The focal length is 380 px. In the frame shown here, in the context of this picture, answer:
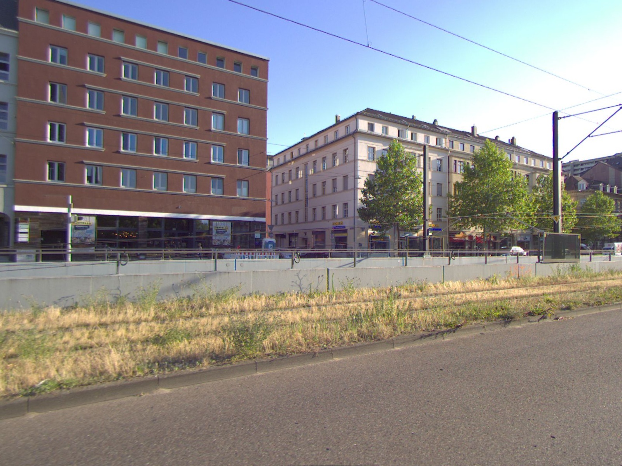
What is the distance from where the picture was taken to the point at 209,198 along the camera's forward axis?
125 ft

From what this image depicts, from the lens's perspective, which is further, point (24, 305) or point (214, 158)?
point (214, 158)

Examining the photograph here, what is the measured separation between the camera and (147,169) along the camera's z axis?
1401 inches

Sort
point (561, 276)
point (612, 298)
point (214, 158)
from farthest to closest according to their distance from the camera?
point (214, 158), point (561, 276), point (612, 298)

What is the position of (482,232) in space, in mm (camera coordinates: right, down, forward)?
(22683, -57, 49393)

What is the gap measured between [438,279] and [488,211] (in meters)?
36.5

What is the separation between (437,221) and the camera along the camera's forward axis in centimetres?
5355

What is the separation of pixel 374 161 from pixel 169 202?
25075mm

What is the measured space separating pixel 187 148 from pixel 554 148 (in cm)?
3120

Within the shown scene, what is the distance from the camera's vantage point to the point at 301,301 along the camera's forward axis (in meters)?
8.72

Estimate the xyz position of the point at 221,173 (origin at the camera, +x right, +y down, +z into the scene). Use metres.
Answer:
(-8.90, -5.71, 38.75)

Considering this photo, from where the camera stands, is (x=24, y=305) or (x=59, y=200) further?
(x=59, y=200)

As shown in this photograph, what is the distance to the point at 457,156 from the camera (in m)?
54.8

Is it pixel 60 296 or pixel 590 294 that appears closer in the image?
pixel 60 296

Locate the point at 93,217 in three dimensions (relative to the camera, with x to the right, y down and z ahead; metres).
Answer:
(-18.39, -1.26, 33.59)

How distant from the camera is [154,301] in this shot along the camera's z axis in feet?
26.7

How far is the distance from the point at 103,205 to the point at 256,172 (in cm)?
1440

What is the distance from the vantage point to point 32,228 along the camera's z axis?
31586 millimetres

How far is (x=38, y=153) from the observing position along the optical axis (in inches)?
1254

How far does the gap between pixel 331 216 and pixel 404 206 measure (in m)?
12.5

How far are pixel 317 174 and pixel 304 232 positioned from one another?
8.72 metres

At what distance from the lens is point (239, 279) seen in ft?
30.1

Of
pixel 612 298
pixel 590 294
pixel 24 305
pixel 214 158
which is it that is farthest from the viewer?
pixel 214 158
